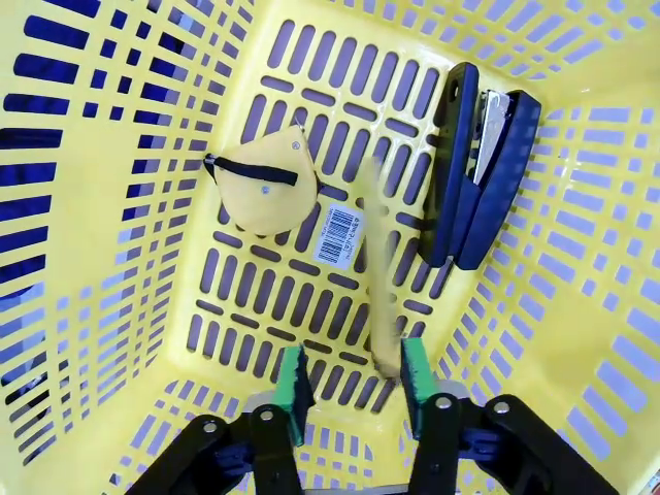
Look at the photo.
So how far away from us is the black stapler located at (x=484, y=180) in this picture (inches)? Just the number. -> 7.9
Camera distance of the round yellow tape measure located at (x=263, y=190) (inches)? Just the number. -> 8.4
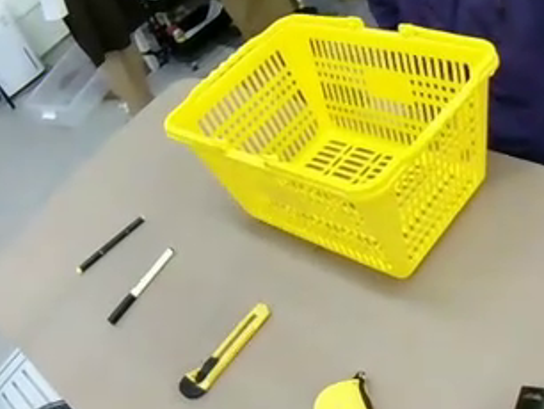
So how far away from us is the spot at (x=269, y=59) in this picture (inches)? Just the number. -> 35.7
Camera distance of the tape measure located at (x=347, y=408) (inches)? Just the number. -> 24.3
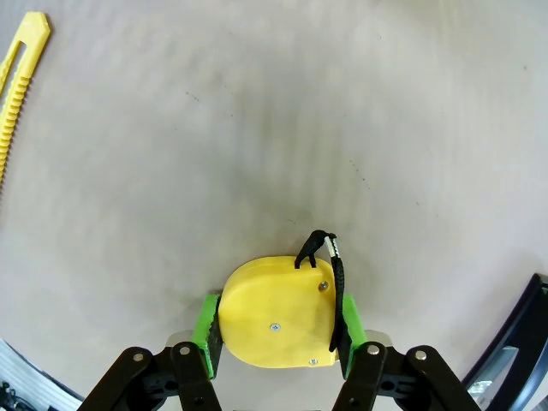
So how far away from us is the spot at (x=406, y=16) in this picture (inches)? Just the number. -> 4.3
Camera distance of the tape measure located at (x=276, y=320) (inches)? Just the number. -> 5.0
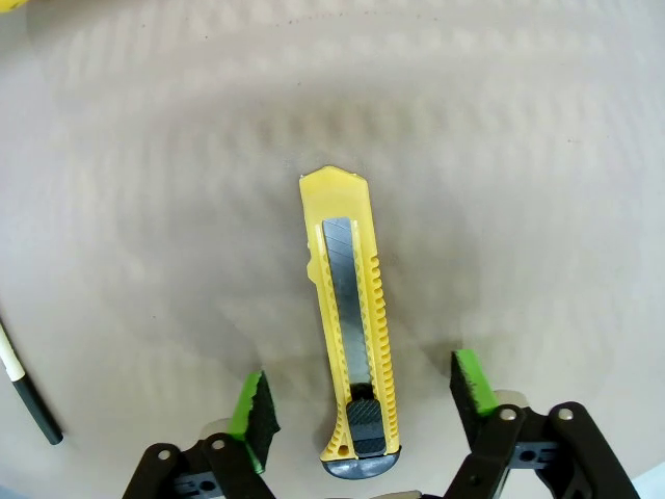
So how far away from us is the slim yellow-and-black utility knife located at (x=351, y=313) in this picture (inches)? Just the number. -> 5.3
Camera distance of the spot at (x=564, y=179) (inches)? Just the number. -> 4.9
